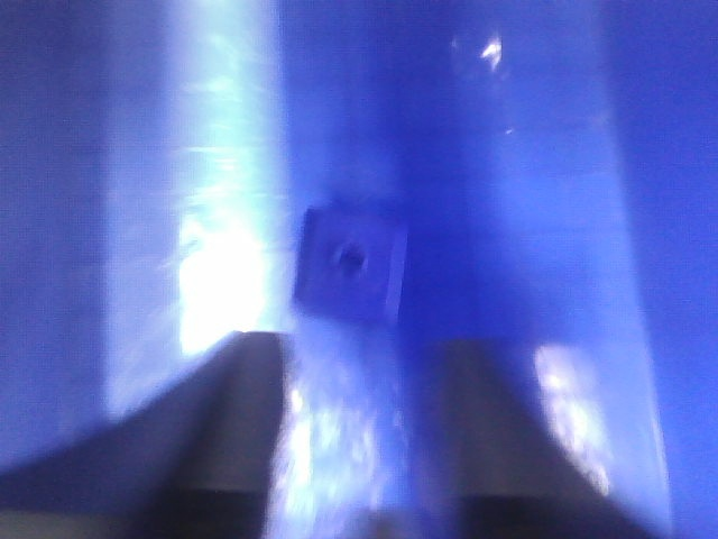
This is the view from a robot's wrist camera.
<question>Quick one: depth of the spot at pixel column 598, row 27 (m)? Number only.</question>
<answer>0.323</answer>
<question>please estimate depth for the spot at pixel column 344, row 245
I need it in m. Number only.</question>
<answer>0.221</answer>
<question>Which object lies further away from the lens, the spot at pixel column 75, row 109 or the spot at pixel column 200, row 513?</question>
<answer>spot at pixel column 75, row 109</answer>
<question>What depth would a depth sensor at the camera report for the spot at pixel column 688, row 326 (m)? Number only.</question>
<answer>0.264</answer>
